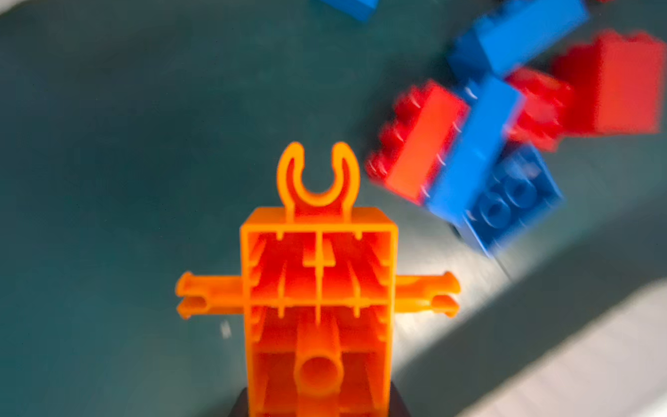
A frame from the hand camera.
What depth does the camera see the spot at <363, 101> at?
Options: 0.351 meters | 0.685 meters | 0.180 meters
0.180 meters
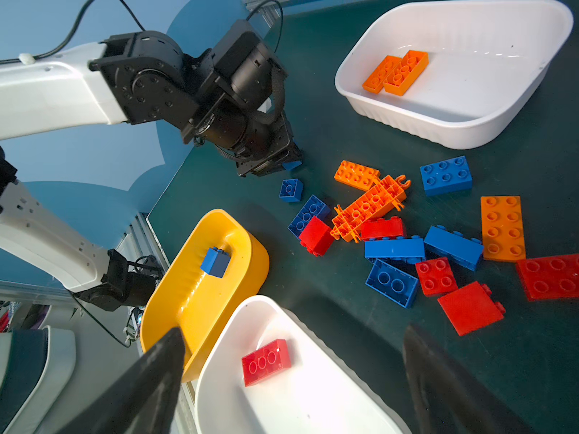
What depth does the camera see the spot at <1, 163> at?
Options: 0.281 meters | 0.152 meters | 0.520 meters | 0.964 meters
0.281 meters
